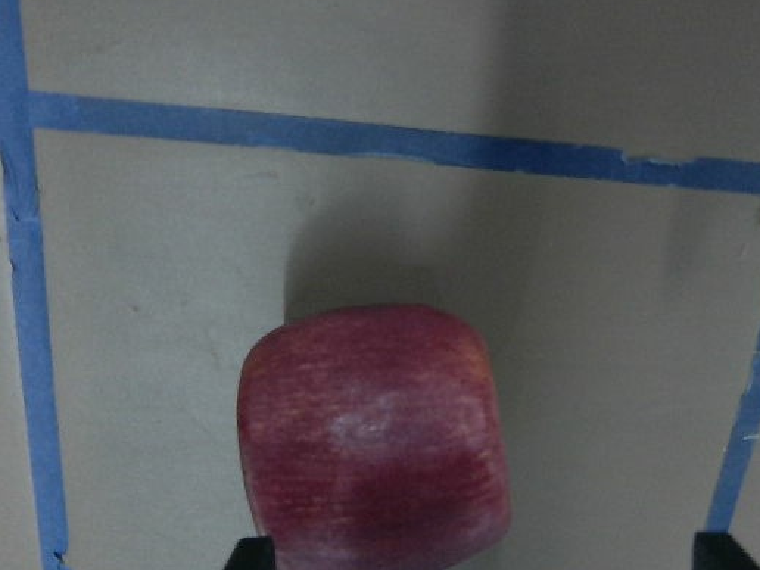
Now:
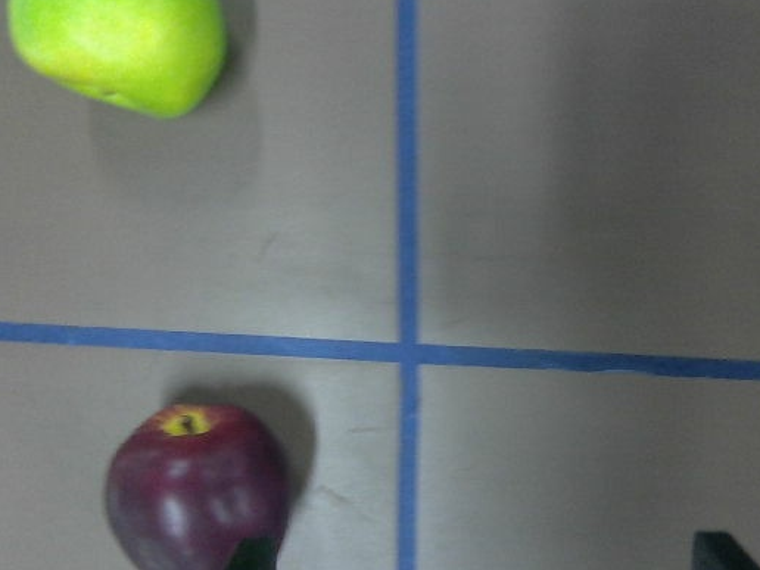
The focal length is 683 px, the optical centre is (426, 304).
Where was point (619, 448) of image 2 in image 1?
[380, 282]
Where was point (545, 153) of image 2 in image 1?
out of view
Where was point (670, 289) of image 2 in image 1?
[470, 11]
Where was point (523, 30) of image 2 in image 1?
out of view
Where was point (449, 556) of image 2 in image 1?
[118, 440]
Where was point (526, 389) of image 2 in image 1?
[224, 180]
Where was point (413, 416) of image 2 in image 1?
[29, 220]
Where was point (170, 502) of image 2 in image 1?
out of view
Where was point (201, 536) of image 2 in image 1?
out of view
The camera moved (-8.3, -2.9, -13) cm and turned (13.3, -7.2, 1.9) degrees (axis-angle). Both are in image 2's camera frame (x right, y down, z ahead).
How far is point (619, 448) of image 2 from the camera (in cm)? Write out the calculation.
Same point in image 1: (380, 282)
Lens distortion: small
Without the rotation = (380, 282) rotated by (-13.3, 7.2, -1.9) degrees = (468, 443)
Disparity in x = 468 - 619 = -151 px
Pixels from centre = 468 - 426 = 42 px
Depth = (focal length · move right - pixels from centre · move ahead) / disparity = (683 · (-8.3) - 42 · (-13)) / (-151) = (-5668.9 - (-546)) / (-151) = -5122.9 / (-151) = 33.9 cm
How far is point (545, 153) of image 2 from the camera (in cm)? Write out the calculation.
Same point in image 1: out of view, so can't triangulate
Depth ≈ 32.5 cm
